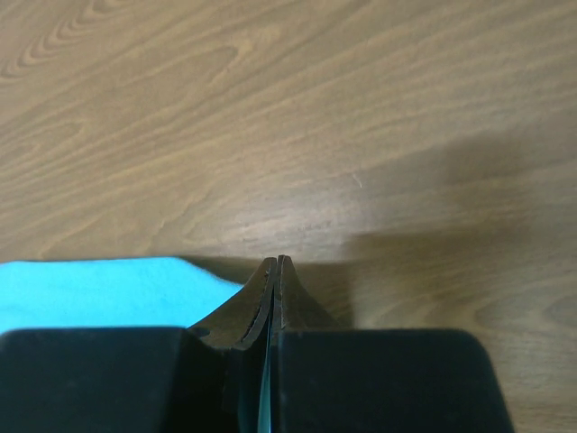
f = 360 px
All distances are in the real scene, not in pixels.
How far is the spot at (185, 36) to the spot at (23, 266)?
roughly 25.5 cm
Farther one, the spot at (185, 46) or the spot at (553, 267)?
the spot at (185, 46)
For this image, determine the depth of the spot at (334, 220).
roughly 18.6 cm
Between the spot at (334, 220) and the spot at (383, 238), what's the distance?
roughly 2.7 cm
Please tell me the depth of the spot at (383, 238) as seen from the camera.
roughly 17.5 cm
